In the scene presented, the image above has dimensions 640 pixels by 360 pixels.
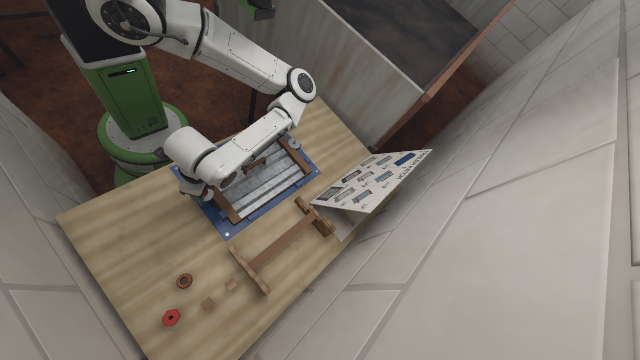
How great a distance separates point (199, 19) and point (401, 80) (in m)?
0.72

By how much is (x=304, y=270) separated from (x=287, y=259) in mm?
70

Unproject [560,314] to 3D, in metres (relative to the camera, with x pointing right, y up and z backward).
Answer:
(0.170, -0.095, -0.164)

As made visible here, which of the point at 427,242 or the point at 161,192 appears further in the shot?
the point at 161,192

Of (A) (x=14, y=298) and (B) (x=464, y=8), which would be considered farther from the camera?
(B) (x=464, y=8)

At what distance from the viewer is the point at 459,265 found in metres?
0.29

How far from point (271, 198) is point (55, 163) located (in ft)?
3.48

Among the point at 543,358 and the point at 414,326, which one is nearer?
the point at 543,358

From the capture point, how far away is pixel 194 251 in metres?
0.71

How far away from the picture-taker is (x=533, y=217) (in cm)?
27.0

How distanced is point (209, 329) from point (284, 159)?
602 mm

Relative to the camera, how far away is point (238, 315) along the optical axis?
2.218 feet

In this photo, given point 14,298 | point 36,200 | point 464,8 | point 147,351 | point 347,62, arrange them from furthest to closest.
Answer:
point 464,8 > point 347,62 > point 36,200 > point 147,351 > point 14,298

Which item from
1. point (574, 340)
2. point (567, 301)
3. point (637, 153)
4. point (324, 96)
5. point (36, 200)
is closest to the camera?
point (574, 340)

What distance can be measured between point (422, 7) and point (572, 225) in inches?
108.28

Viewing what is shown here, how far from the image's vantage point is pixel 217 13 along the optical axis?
4.309ft

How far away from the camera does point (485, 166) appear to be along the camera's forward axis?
54.5cm

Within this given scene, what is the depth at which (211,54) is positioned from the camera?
1.619 feet

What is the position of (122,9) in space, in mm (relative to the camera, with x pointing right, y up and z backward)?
(-321, 277, -376)

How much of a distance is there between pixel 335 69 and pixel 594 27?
1.21 m

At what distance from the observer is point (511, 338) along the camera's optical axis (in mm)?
174

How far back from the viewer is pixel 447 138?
157.9 cm

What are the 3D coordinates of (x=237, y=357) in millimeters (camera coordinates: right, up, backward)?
(-227, -487, -635)
